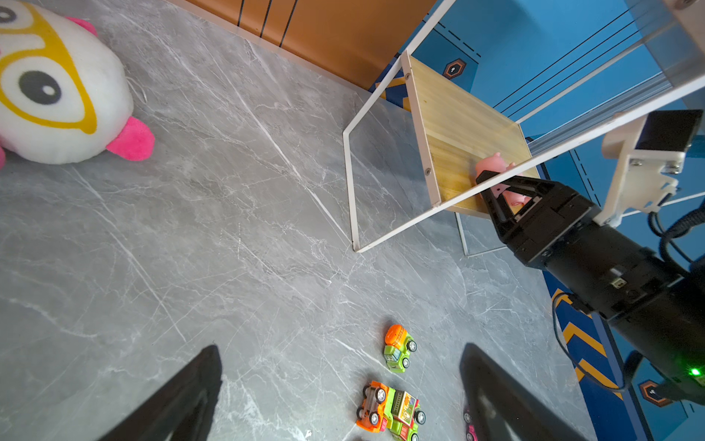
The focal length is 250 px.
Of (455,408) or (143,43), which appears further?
(455,408)

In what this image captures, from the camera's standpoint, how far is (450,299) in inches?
18.22

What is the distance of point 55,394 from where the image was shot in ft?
0.59

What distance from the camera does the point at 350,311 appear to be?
0.34m

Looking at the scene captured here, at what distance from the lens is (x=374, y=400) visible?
296 millimetres

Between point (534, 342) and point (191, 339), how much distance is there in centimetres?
67.0

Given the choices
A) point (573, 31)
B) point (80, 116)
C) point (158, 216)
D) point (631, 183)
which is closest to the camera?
point (80, 116)

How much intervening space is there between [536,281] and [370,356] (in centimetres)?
57.2

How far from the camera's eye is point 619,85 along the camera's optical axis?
2.076 feet

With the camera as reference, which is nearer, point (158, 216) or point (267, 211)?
point (158, 216)

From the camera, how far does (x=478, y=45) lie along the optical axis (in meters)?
0.49

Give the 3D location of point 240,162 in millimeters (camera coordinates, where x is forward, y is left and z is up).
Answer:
(318, 147, 71)

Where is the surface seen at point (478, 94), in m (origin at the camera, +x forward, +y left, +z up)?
(0.609, -0.302, 0.284)

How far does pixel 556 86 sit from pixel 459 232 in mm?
420

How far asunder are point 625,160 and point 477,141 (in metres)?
0.16

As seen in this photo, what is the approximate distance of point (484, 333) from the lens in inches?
19.09

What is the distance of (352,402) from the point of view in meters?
0.30

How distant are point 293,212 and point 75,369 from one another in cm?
23.6

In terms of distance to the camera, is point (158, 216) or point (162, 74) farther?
point (162, 74)

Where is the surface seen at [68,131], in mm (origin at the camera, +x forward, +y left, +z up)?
(185, 223, 65)

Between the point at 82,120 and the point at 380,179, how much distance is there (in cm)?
37.9

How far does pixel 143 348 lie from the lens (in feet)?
0.70

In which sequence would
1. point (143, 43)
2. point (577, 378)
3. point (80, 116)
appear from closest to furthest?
1. point (80, 116)
2. point (143, 43)
3. point (577, 378)
